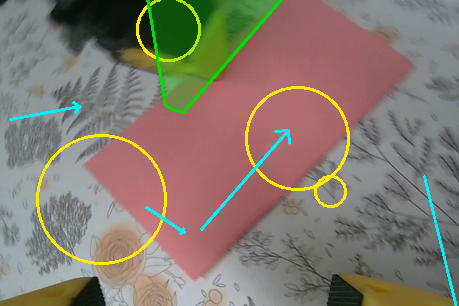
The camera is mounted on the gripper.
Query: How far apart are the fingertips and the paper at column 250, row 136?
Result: around 5.3 inches
